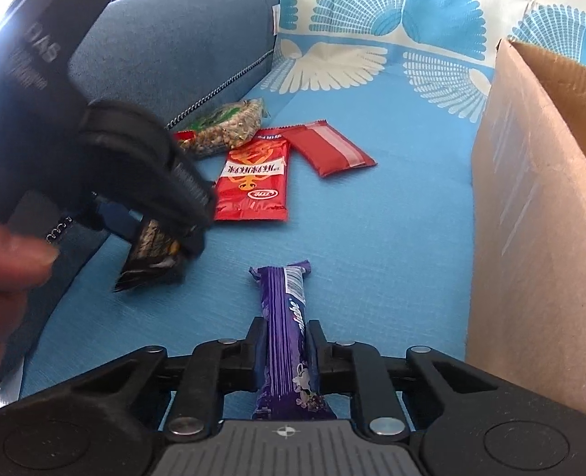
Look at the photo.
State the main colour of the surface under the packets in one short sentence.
The surface is mainly blue.
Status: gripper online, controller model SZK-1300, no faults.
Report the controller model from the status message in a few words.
Model SZK-1300
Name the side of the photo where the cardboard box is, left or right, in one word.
Right
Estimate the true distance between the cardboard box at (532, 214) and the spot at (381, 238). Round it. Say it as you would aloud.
twelve centimetres
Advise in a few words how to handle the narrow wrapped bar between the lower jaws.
Grip its sides gently, without crushing.
